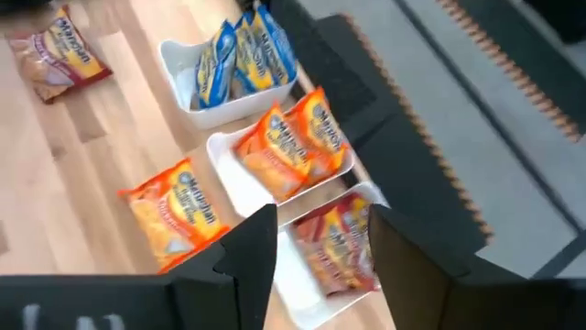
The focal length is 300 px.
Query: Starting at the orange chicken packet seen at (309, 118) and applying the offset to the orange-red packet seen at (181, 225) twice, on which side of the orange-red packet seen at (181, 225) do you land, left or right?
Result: Left
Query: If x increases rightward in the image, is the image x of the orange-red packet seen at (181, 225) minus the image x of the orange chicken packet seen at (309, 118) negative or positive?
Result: Negative
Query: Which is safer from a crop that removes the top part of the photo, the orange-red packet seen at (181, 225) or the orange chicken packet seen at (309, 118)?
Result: The orange-red packet
